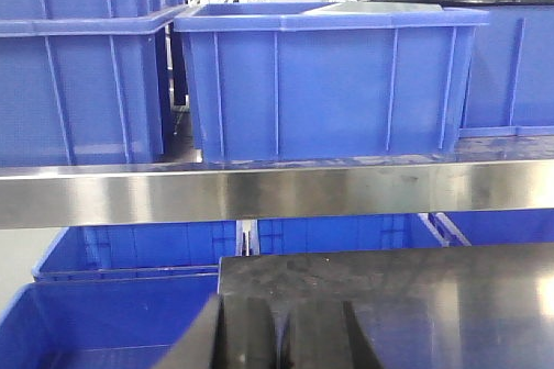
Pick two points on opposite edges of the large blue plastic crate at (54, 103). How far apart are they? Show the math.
Physical span ≈ 16.0 cm
Edge pixels: (52, 20), (56, 164)
Span in pixels = √((56 − 52)² + (164 − 20)²) = 144 px
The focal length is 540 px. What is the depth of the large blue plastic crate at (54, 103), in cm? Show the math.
Depth = focal length × physical span ÷ span in pixels = 540 × 16.0 ÷ 144 = 60.0 cm
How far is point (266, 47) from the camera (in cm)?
60.5
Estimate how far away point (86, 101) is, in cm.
60.9
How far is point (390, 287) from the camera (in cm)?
56.0
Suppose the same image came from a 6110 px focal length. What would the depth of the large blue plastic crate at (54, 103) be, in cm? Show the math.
Depth = focal length × physical span ÷ span in pixels = 6110 × 16.0 ÷ 144 = 678.9 cm
